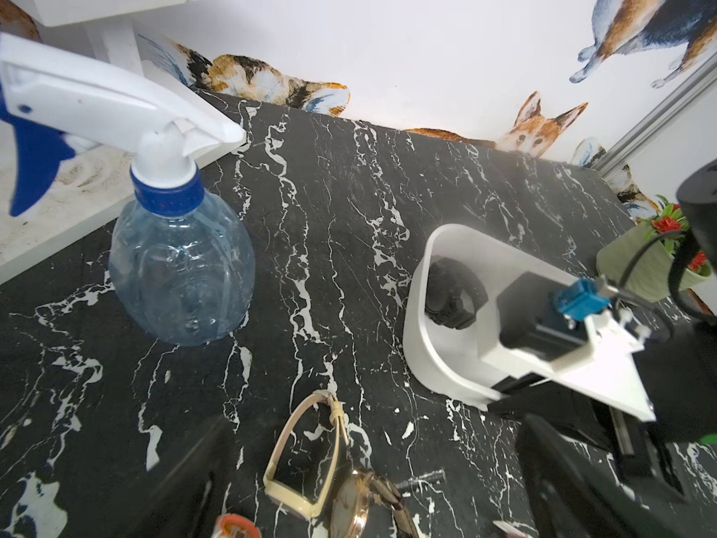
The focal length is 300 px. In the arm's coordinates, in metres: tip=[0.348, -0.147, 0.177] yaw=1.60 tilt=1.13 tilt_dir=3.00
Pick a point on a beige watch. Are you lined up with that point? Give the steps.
Beige watch: pixel (288, 497)
Spot straight below the gripper: (301, 469)
Offset right in the image ≈ -0.009 m
Offset up in the image ≈ -0.016 m
Image right, in the arm's axes = (cos(yaw), sin(yaw)) = (cos(1.60), sin(1.60)) = (-0.029, 1.000)
Image up, in the arm's axes = (-sin(yaw), cos(yaw)) = (-1.000, -0.029)
Move = offset right * image right + offset up * image up = -0.009 * (-0.029, 1.000) + (-0.016) * (-1.000, -0.029) = (0.016, -0.009) m
Target = tip + move = (0.348, -0.147) + (0.016, -0.009) = (0.364, -0.156) m
Distance to move = sqrt(0.016^2 + (-0.009)^2) = 0.018 m
Lined up (within 0.02 m)? 0.018 < 0.02, so yes
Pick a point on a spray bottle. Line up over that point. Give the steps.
Spray bottle: pixel (73, 103)
Spot straight below the gripper: (301, 469)
Offset right in the image ≈ -0.119 m
Offset up in the image ≈ 0.092 m
Image right, in the arm's axes = (cos(yaw), sin(yaw)) = (cos(1.60), sin(1.60)) = (-0.029, 1.000)
Image up, in the arm's axes = (-sin(yaw), cos(yaw)) = (-1.000, -0.029)
Move = offset right * image right + offset up * image up = -0.119 * (-0.029, 1.000) + 0.092 * (-1.000, -0.029) = (-0.089, -0.122) m
Target = tip + move = (0.348, -0.147) + (-0.089, -0.122) = (0.259, -0.269) m
Distance to move = sqrt((-0.089)^2 + (-0.122)^2) = 0.151 m
Lined up already (within 0.02 m)? 0.151 >= 0.02, so no
